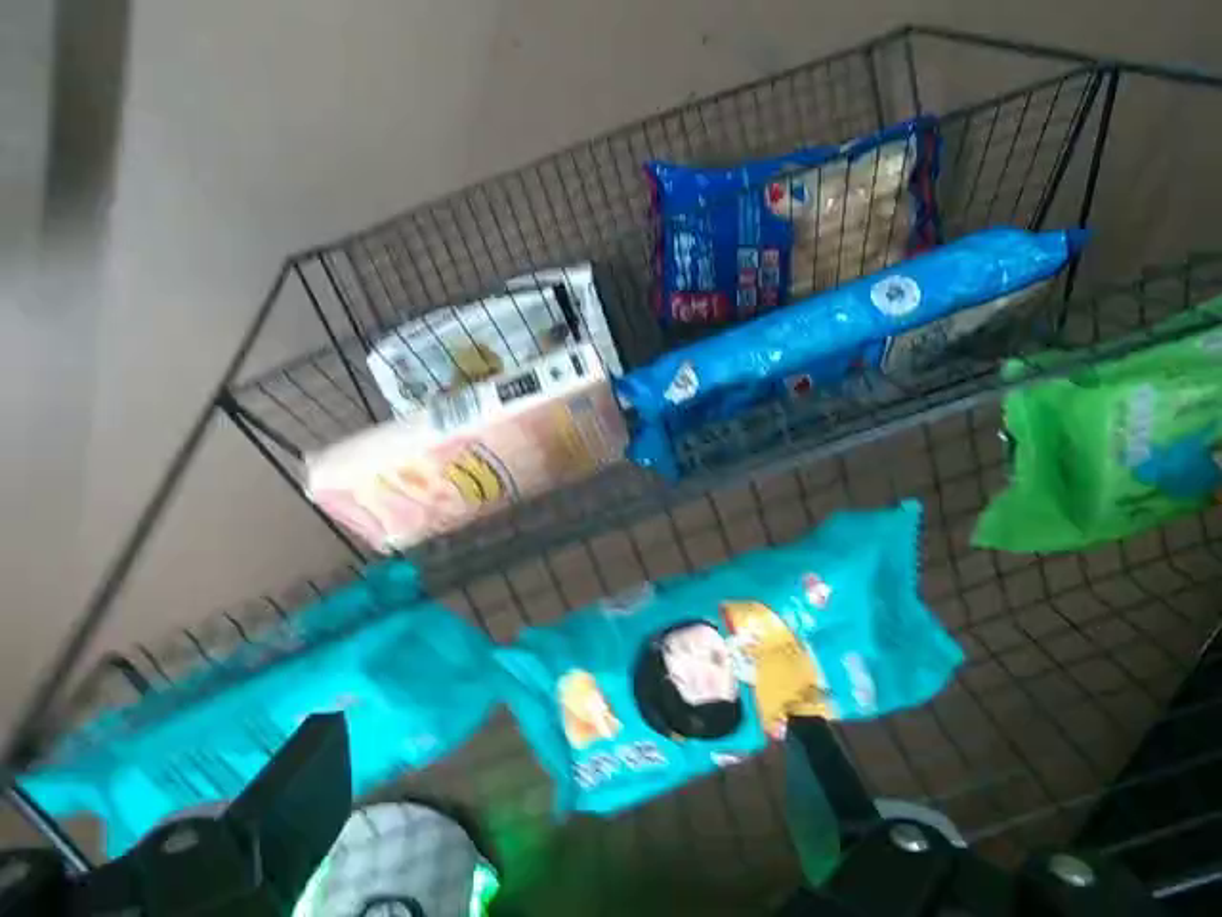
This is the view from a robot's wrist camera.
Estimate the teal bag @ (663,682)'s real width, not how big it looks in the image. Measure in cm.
About 4.7 cm.
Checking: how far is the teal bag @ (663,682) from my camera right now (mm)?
Roughly 191 mm from the viewpoint.
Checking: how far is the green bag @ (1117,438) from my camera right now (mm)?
That's 173 mm.
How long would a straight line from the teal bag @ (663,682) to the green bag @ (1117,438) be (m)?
Approximately 0.124 m.
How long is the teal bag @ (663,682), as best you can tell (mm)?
I'd put the teal bag @ (663,682) at 114 mm.
